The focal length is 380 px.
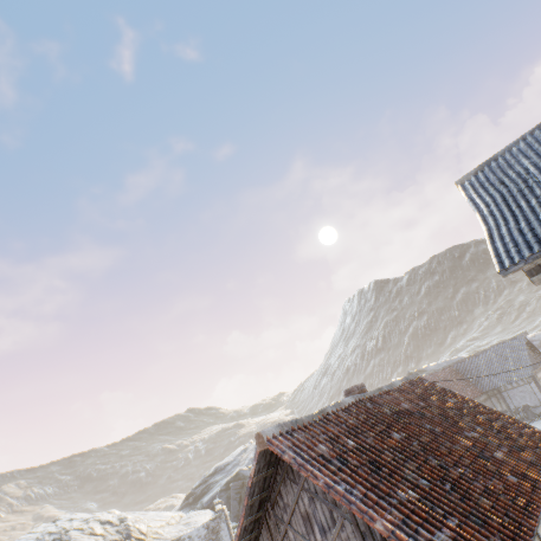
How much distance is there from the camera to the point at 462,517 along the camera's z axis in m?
5.97

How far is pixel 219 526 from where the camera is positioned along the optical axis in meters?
24.8

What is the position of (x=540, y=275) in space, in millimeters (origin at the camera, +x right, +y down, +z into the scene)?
(7743, 147, 10313)

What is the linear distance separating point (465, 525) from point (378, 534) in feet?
4.63

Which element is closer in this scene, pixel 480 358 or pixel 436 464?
pixel 436 464

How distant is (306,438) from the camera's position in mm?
7461

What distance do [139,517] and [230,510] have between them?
7770mm

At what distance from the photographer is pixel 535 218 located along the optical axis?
7009 mm

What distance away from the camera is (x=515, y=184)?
320 inches

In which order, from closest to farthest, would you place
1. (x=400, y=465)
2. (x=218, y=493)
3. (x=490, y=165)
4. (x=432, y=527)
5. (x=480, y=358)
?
1. (x=432, y=527)
2. (x=400, y=465)
3. (x=490, y=165)
4. (x=480, y=358)
5. (x=218, y=493)

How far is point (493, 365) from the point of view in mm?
31500

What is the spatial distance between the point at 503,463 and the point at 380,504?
13.3 ft

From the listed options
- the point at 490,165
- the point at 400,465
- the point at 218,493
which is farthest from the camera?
the point at 218,493

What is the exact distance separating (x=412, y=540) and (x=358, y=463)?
1652 mm

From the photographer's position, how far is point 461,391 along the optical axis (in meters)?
30.5

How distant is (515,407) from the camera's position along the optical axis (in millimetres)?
29737

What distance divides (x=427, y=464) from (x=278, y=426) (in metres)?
3.10

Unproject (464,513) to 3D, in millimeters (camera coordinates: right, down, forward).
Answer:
(3256, 4048, 6102)

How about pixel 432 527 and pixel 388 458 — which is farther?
pixel 388 458

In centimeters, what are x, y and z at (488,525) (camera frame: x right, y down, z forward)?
(359, 418, 598)

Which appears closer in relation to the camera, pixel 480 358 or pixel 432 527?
pixel 432 527

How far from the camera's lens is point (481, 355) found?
33.1 m

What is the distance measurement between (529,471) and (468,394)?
25238mm
